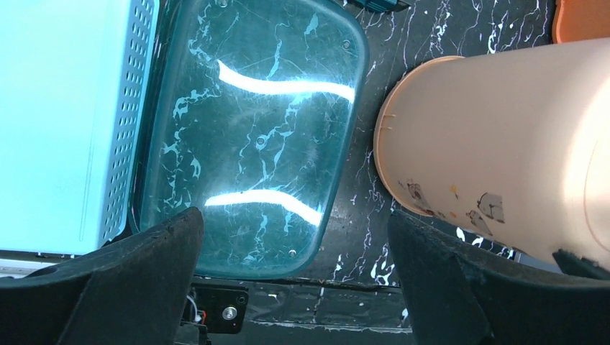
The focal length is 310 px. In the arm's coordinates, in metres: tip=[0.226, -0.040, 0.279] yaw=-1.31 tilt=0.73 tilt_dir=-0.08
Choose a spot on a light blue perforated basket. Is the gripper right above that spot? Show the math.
Light blue perforated basket: at (57, 123)
Spot straight below the gripper: (238, 150)
Error right in the image ≈ -0.164 m
Error up in the image ≈ 0.038 m
Image right, in the arm's axes = (cos(yaw), sin(yaw)) = (cos(-1.31), sin(-1.31)) = (0.258, -0.966)
Image up, in the arm's axes = (-sin(yaw), cos(yaw)) = (0.966, 0.258)
Move = error right · image right + error up · image up = -0.164 · (0.258, -0.966) + 0.038 · (0.966, 0.258) = (-0.006, 0.168) m
New position = tip + move = (0.226, -0.040) + (-0.006, 0.168) = (0.220, 0.128) m
Length of the move = √((-0.006)² + 0.168²) = 0.168 m
Lined up (within 0.02 m)? 0.168 ≥ 0.02, so no
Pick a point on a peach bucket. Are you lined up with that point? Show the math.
Peach bucket: at (496, 136)
Spot straight below the gripper: (238, 150)
Error right in the image ≈ 0.208 m
Error up in the image ≈ 0.026 m
Image right, in the arm's axes = (cos(yaw), sin(yaw)) = (cos(-1.31), sin(-1.31)) = (0.258, -0.966)
Image up, in the arm's axes = (-sin(yaw), cos(yaw)) = (0.966, 0.258)
Move = error right · image right + error up · image up = 0.208 · (0.258, -0.966) + 0.026 · (0.966, 0.258) = (0.079, -0.194) m
New position = tip + move = (0.226, -0.040) + (0.079, -0.194) = (0.305, -0.234) m
Length of the move = √(0.079² + (-0.194)²) = 0.209 m
Lined up (within 0.02 m)? 0.209 ≥ 0.02, so no
